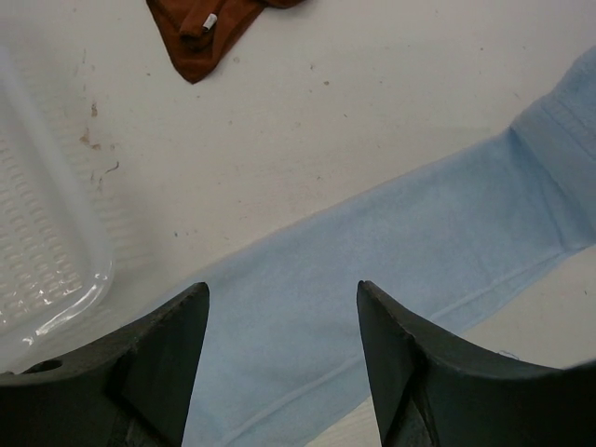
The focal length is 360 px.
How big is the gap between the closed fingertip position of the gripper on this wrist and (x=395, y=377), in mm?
65

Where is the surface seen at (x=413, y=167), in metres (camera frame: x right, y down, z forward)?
(0.129, -0.070, 0.425)

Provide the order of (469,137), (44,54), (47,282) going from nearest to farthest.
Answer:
1. (47,282)
2. (44,54)
3. (469,137)

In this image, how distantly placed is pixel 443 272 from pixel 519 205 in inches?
5.67

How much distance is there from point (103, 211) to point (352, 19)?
1.260 feet

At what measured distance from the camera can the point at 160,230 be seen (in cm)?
34.4

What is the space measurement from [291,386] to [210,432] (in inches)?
3.00

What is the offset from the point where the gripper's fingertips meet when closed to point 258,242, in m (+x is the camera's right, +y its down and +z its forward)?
(-0.037, -0.009, 0.210)

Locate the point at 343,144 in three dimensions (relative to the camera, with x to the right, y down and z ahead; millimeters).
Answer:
(45, -93, 413)

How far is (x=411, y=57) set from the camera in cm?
47.4

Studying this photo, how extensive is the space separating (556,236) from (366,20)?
0.366 meters

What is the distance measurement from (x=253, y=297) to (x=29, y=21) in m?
0.371

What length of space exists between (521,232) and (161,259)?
1.329 feet

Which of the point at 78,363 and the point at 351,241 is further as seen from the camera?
the point at 351,241

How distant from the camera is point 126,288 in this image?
12.70 inches

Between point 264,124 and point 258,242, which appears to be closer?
point 258,242

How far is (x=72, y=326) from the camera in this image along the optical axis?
0.305 meters

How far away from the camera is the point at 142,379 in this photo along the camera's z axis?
0.273 ft

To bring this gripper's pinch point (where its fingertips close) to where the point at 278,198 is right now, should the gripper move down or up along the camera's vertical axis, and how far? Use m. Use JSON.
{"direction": "up", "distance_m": 0.053}

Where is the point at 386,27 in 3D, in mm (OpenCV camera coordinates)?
(111, -266, 480)

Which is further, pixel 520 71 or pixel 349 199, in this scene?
pixel 520 71

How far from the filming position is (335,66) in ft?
1.455

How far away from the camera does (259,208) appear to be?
37.1 centimetres

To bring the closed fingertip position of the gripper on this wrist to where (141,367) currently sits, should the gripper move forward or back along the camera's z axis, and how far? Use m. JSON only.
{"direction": "back", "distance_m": 0.065}

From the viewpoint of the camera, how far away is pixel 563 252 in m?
0.435

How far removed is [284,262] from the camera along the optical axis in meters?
0.358

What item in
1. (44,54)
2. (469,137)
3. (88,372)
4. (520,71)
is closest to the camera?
(88,372)
